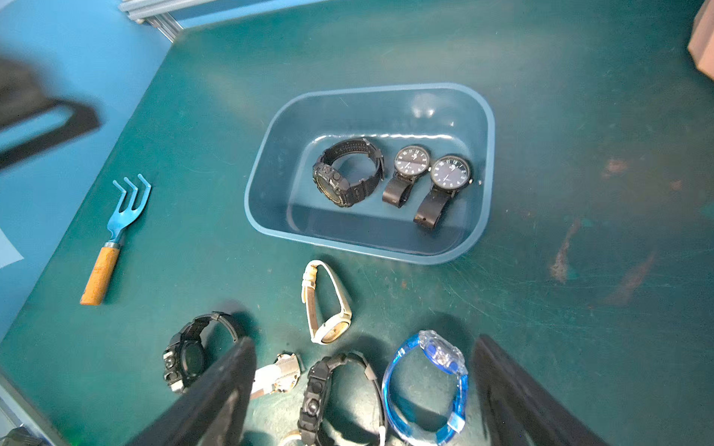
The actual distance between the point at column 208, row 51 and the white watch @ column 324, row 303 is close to 58.2 cm.
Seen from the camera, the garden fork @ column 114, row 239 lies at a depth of 41.5 cm.
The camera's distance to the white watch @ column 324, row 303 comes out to 28.3 cm.
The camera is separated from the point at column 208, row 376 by 7.5 cm.
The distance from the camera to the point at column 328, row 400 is 25.0 cm.
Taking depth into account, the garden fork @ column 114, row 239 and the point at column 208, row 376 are 49.5 cm apart.
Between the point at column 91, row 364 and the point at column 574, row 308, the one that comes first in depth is the point at column 574, row 308.
